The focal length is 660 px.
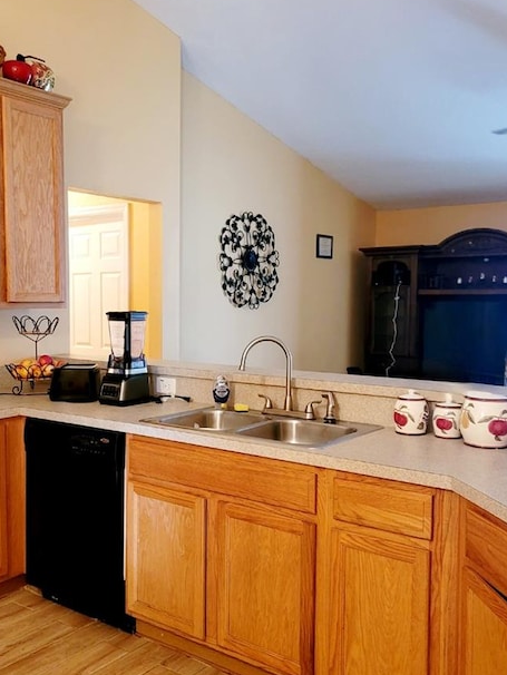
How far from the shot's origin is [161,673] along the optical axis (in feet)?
7.83

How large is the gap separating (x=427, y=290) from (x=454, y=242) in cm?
54

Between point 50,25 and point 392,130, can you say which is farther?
point 392,130

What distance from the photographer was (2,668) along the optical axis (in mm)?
2377

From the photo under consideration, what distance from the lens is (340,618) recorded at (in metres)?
2.08

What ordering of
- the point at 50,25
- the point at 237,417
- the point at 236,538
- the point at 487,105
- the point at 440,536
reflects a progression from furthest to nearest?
the point at 487,105 > the point at 50,25 > the point at 237,417 > the point at 236,538 > the point at 440,536

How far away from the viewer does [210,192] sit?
5241mm

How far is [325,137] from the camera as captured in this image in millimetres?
5738

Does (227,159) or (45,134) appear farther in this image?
(227,159)

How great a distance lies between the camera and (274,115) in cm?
550

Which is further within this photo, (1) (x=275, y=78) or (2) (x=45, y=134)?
(1) (x=275, y=78)

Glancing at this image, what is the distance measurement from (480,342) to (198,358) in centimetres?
303

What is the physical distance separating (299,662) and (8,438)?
1575 millimetres

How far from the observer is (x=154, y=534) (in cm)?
254

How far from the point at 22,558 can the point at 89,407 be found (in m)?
0.78

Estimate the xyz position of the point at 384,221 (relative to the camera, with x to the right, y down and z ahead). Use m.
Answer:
(1.46, -1.30, 7.51)

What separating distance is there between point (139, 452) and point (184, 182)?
2.91 m

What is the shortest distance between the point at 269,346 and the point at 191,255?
1.23 m

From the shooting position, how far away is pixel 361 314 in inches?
292

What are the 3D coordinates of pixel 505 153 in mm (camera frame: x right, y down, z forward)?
(2030, -1490, 5502)

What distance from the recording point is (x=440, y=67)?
171 inches

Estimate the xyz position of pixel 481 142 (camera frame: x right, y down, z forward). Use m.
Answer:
(1.79, -1.53, 5.34)

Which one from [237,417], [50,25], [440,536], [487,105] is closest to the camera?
[440,536]
